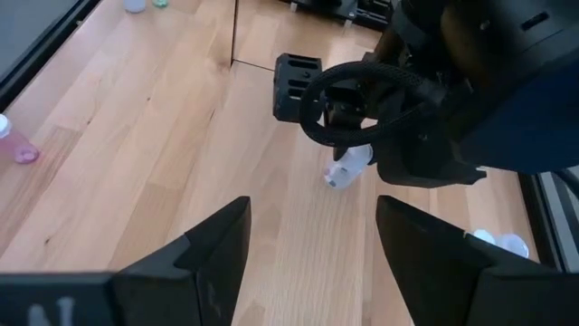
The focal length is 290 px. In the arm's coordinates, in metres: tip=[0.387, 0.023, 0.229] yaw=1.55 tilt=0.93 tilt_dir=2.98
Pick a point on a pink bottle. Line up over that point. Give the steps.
Pink bottle: pixel (16, 148)
Where the gripper would land: (261, 287)
Gap right in the image ≈ -0.264 m
Gap up in the image ≈ 0.127 m
Image right, in the arm's axes = (cos(yaw), sin(yaw)) = (cos(1.55), sin(1.55)) = (0.021, 1.000)
Image up, in the arm's axes = (-sin(yaw), cos(yaw)) = (-1.000, 0.021)
Move = gap right × image right + gap up × image up = -0.264 × (0.021, 1.000) + 0.127 × (-1.000, 0.021) = (-0.133, -0.261) m
Goal = tip + move = (0.387, 0.023) + (-0.133, -0.261) = (0.254, -0.238) m
Length of the move = √((-0.133)² + (-0.261)²) = 0.293 m
Lined up already (within 0.02 m)? 0.293 ≥ 0.02, so no
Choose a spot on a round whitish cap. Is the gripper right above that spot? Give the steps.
Round whitish cap: pixel (4, 122)
Where the gripper would land: (261, 287)
Gap right in the image ≈ -0.257 m
Gap up in the image ≈ 0.133 m
Image right, in the arm's axes = (cos(yaw), sin(yaw)) = (cos(1.55), sin(1.55)) = (0.021, 1.000)
Image up, in the arm's axes = (-sin(yaw), cos(yaw)) = (-1.000, 0.021)
Move = gap right × image right + gap up × image up = -0.257 × (0.021, 1.000) + 0.133 × (-1.000, 0.021) = (-0.138, -0.254) m
Goal = tip + move = (0.387, 0.023) + (-0.138, -0.254) = (0.249, -0.231) m
Length of the move = √((-0.138)² + (-0.254)²) = 0.289 m
Lined up (within 0.02 m)? 0.289 ≥ 0.02, so no
